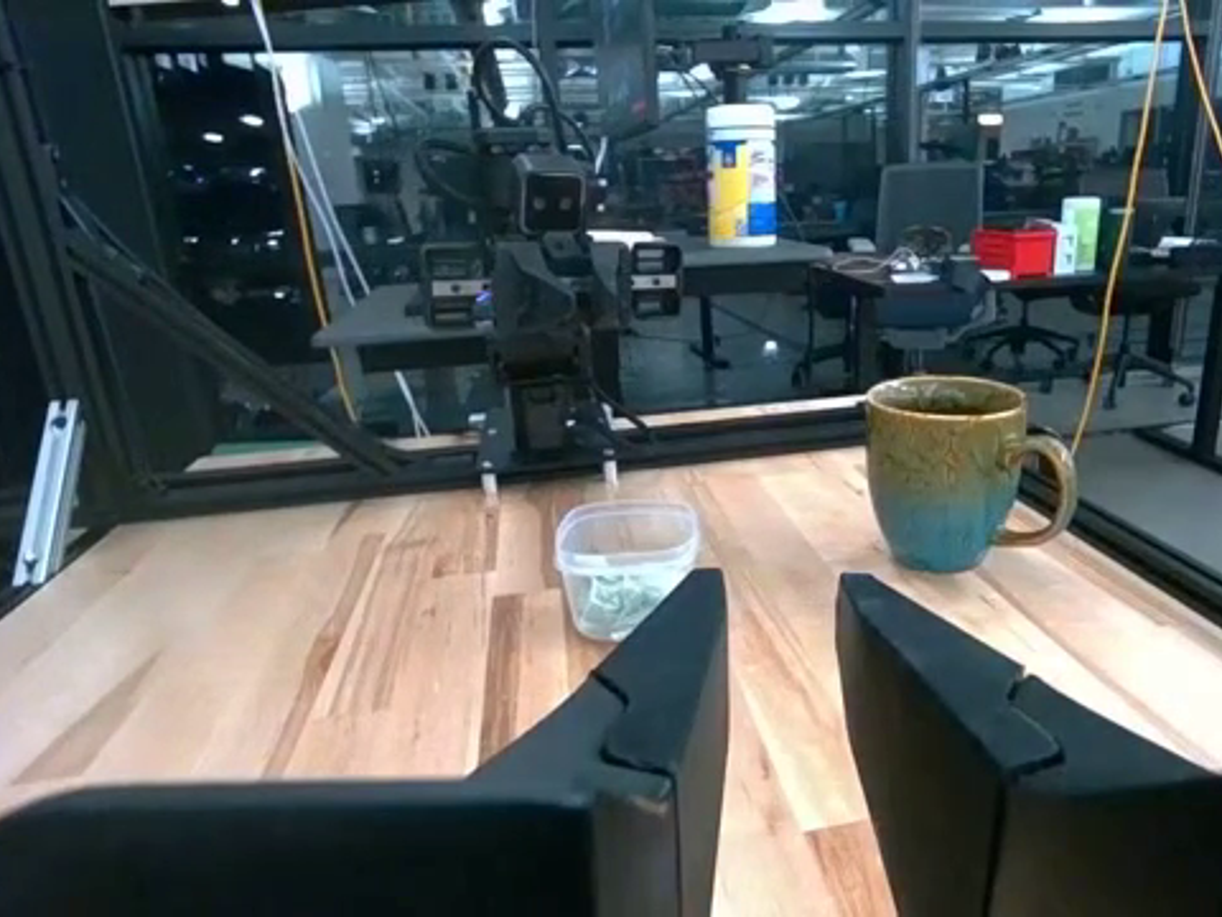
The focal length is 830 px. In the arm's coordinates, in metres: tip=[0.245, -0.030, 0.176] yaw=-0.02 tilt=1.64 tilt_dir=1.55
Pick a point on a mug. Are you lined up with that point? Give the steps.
Mug: at (955, 472)
Where the gripper would land, going straight down: below the image
Offset right in the image ≈ 0.128 m
Offset up in the image ≈ 0.376 m
Image right, in the arm's axes = (cos(yaw), sin(yaw)) = (cos(-0.02), sin(-0.02)) = (1.000, -0.020)
Image up, in the arm's axes = (-sin(yaw), cos(yaw)) = (0.020, 1.000)
Move = offset right × image right + offset up × image up = 0.128 × (1.000, -0.020) + 0.376 × (0.020, 1.000) = (0.136, 0.373) m
Goal = tip + move = (0.245, -0.030) + (0.136, 0.373) = (0.381, 0.343) m
Distance to move = √(0.136² + 0.373²) = 0.397 m
Lined up (within 0.02 m)? 0.397 ≥ 0.02, so no
